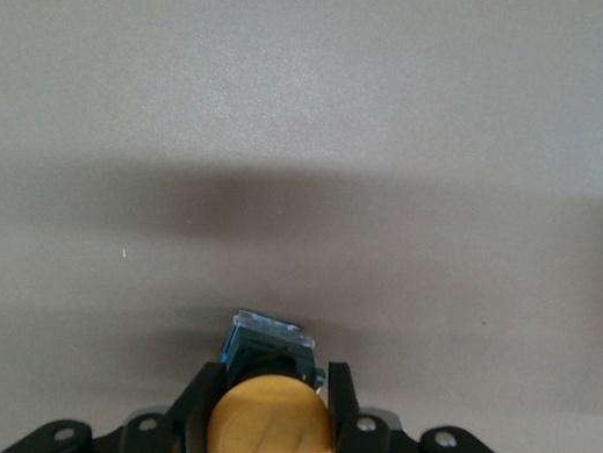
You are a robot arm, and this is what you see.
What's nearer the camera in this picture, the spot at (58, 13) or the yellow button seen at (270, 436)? yellow button seen at (270, 436)
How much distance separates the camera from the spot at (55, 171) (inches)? 7.5
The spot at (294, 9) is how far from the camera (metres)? 0.188
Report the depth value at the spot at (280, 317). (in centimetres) 20.9
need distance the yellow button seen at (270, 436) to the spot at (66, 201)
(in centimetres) 13.1
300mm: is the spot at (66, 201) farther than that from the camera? No.
